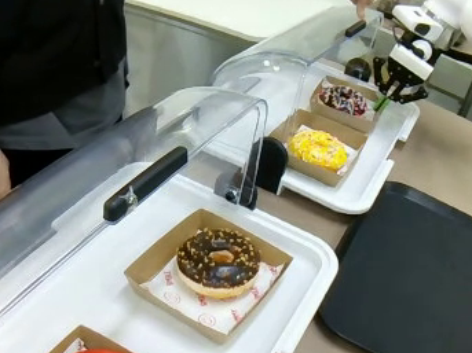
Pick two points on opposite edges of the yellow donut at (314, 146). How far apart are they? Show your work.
Real size ≈ 9.1 cm
Opposite edges: (291, 139), (348, 156)
Apparent size = √((348 − 291)² + (156 − 139)²) = 59 px
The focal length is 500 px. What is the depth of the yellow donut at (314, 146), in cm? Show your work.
Depth = focal length × real size / apparent size = 500 × 9.1 / 59 = 77.1 cm
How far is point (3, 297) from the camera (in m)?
0.288
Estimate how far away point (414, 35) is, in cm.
79.2
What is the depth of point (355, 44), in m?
0.942
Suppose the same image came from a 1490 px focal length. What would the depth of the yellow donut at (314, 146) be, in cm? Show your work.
Depth = focal length × real size / apparent size = 1490 × 9.1 / 59 = 229.8 cm
